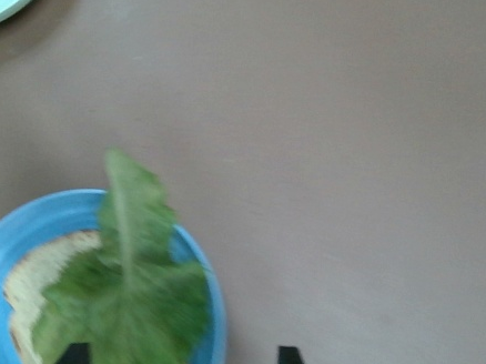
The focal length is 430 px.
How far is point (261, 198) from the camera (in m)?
0.327
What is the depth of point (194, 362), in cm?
29.4
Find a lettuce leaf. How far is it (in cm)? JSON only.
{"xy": [121, 300], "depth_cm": 28.4}
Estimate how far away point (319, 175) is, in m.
0.328
